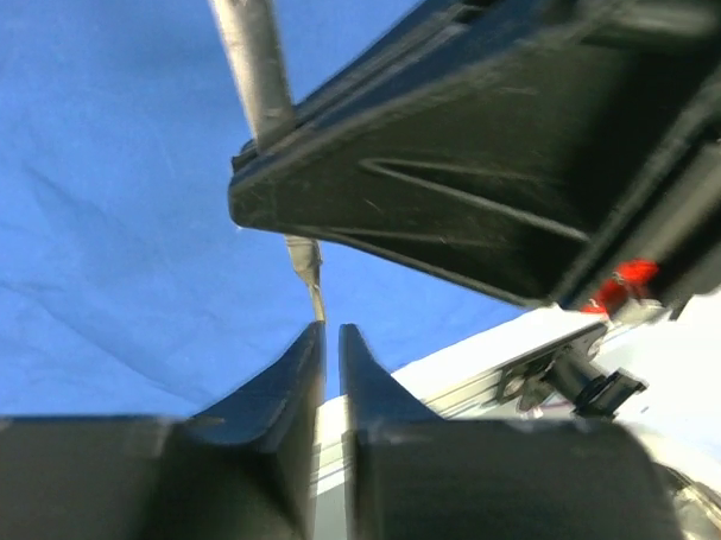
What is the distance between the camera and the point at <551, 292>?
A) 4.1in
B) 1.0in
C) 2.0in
A) 4.1in
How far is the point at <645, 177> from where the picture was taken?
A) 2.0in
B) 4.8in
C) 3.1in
C) 3.1in
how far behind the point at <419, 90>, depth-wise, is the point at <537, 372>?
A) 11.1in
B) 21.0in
B) 21.0in
